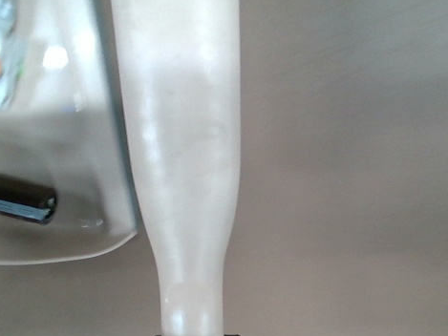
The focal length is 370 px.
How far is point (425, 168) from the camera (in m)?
0.271
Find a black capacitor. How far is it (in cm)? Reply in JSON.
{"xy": [13, 199], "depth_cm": 27.8}
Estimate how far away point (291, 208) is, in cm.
29.1
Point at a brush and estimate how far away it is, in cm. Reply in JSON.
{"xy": [185, 161], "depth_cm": 13.7}
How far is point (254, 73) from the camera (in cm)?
25.0
